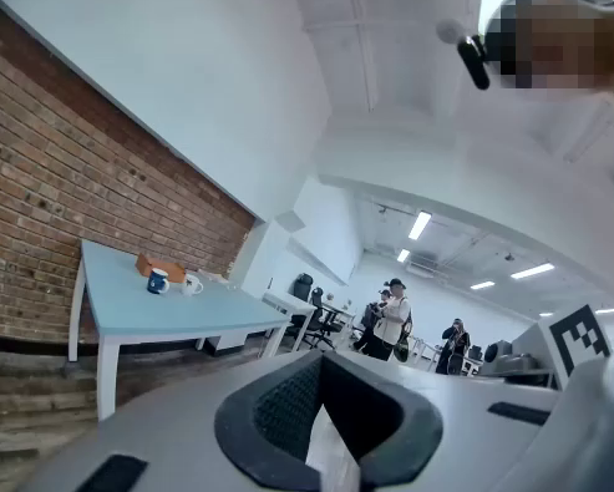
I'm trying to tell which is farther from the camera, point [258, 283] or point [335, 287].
Point [335, 287].
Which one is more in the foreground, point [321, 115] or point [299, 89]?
Point [299, 89].
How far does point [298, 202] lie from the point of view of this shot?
1.79 m.
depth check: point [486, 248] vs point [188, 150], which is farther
Point [486, 248].
